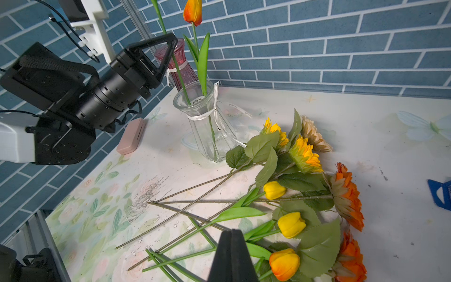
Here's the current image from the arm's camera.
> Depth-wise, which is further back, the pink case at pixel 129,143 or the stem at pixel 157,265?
In terms of distance to the camera, between the pink case at pixel 129,143 and the stem at pixel 157,265 the larger belongs to the pink case.
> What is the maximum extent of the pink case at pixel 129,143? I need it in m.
The longest side of the pink case at pixel 129,143 is approximately 0.157 metres.
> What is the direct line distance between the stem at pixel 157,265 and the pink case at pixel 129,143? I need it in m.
Between the stem at pixel 157,265 and the pink case at pixel 129,143, the distance is 0.415 metres.
